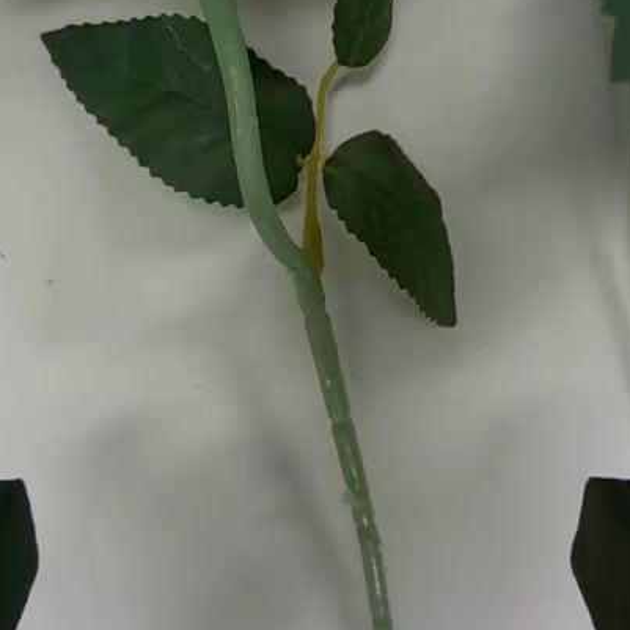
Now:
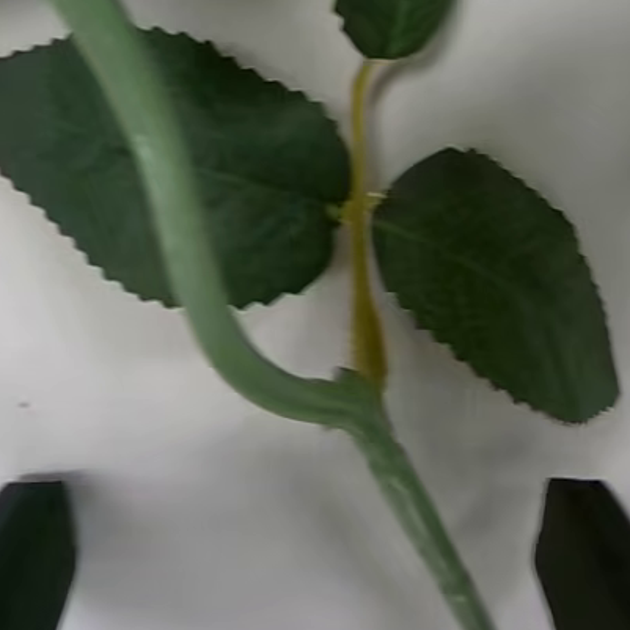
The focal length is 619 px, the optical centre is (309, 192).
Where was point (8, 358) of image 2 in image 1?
[46, 242]
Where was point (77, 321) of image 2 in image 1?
[104, 221]
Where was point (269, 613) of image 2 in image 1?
[199, 474]
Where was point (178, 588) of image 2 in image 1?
[134, 446]
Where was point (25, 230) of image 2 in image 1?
[81, 148]
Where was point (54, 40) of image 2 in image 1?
[133, 19]
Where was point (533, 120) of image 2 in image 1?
[425, 129]
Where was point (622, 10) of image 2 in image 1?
[484, 70]
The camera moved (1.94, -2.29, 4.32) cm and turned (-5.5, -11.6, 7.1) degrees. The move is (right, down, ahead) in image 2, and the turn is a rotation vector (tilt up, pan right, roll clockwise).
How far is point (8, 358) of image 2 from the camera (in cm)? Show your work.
Same point in image 1: (46, 242)
Lens distortion: small
Corrected for the turn = (46, 242) rotated by (5.5, 11.6, -7.1) degrees = (189, 204)
Shift in x = 189 - 8 = 181 px
Pixels from centre = 189 - 309 = -120 px
Depth = (focal length * move right - pixels from centre * move ahead) / shift = (619 * 1.94 - (-120) * 4.32) / 181 = (1200.86 - (-518.4)) / 181 = 1719.26 / 181 = 9.5 cm
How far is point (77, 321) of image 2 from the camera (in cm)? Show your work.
Same point in image 1: (104, 221)
Lens distortion: small
Corrected for the turn = (104, 221) rotated by (5.5, 11.6, -7.1) degrees = (237, 178)
Shift in x = 237 - 77 = 160 px
Pixels from centre = 237 - 309 = -72 px
Depth = (focal length * move right - pixels from centre * move ahead) / shift = (619 * 1.94 - (-72) * 4.32) / 160 = (1200.86 - (-311.04)) / 160 = 1511.9 / 160 = 9.4 cm
